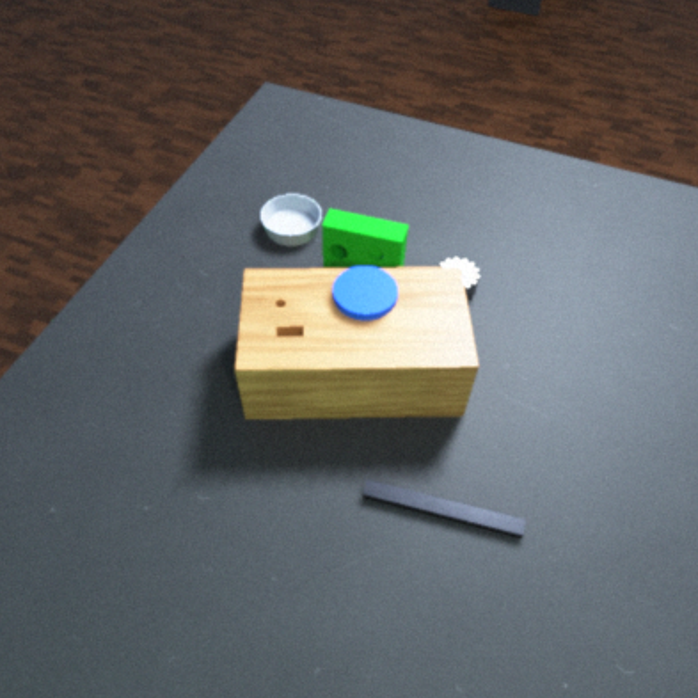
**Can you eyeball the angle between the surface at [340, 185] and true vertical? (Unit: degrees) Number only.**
90

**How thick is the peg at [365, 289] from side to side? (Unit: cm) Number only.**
4

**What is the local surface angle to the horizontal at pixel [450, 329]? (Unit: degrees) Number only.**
0

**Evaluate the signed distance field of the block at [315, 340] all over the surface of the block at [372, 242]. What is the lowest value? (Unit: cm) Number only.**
3

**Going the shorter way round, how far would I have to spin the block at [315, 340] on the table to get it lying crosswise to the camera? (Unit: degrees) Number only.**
2

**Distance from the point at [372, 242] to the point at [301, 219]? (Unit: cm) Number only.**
11

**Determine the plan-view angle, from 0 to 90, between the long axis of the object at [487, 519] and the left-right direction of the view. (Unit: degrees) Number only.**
15

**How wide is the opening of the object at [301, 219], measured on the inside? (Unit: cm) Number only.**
5

